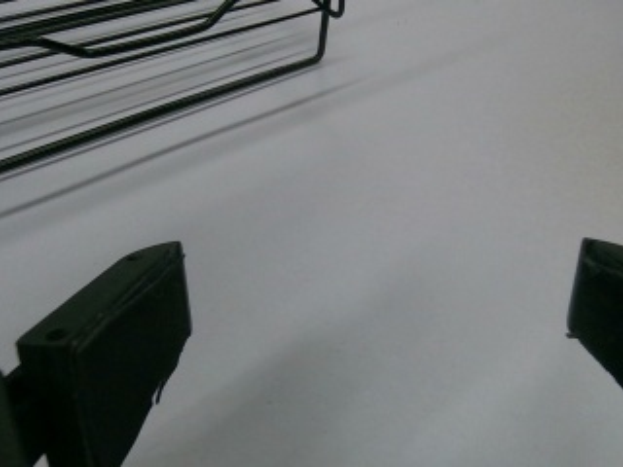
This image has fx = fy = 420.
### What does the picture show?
A gripper's two dark fingers are held apart over a plain pale surface, with part of a black wire rack at the top left.

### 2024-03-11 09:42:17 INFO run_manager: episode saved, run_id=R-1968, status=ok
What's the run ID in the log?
R-1968

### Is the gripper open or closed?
It's open.

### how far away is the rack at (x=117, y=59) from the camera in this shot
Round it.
24cm.

